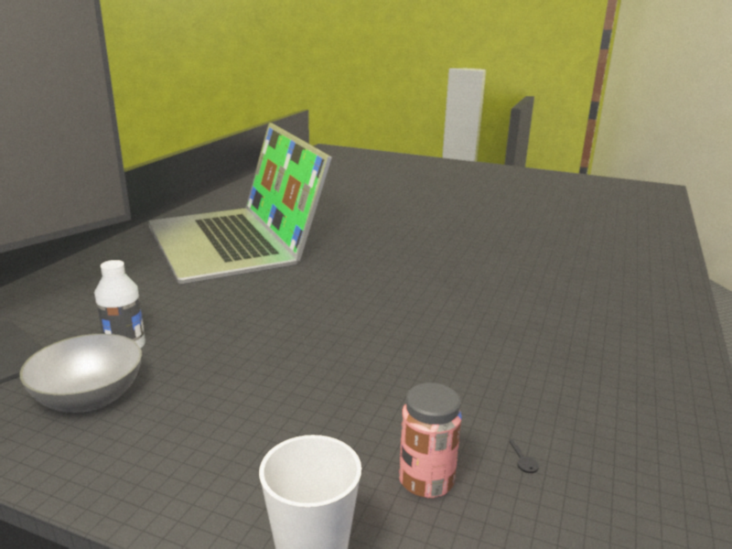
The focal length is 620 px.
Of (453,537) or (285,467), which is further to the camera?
(453,537)

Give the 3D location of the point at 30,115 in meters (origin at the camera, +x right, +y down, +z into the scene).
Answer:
(-0.453, -0.214, 0.837)

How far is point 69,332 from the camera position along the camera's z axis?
96.2cm

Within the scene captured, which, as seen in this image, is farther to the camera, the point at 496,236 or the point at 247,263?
the point at 496,236

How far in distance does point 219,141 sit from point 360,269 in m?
0.73

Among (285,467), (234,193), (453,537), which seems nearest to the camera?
(285,467)

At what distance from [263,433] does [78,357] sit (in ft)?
0.97

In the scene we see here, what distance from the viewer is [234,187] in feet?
5.53

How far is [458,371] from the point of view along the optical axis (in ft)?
2.91

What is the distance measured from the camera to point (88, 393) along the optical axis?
0.74m

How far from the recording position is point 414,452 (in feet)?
2.10

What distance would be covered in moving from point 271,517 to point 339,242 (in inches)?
33.21

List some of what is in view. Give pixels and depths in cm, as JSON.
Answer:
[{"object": "key", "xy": [524, 461], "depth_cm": 71.4}, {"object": "bowl", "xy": [81, 371], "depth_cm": 84.4}, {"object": "jar", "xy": [430, 439], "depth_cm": 62.5}, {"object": "laptop", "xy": [253, 226], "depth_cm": 137.4}]

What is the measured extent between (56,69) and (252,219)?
617 mm

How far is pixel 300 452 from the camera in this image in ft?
1.90

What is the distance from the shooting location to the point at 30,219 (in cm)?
87.7

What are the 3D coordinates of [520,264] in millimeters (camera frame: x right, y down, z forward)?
(309, -19, 1243)

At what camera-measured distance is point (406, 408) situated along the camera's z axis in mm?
639
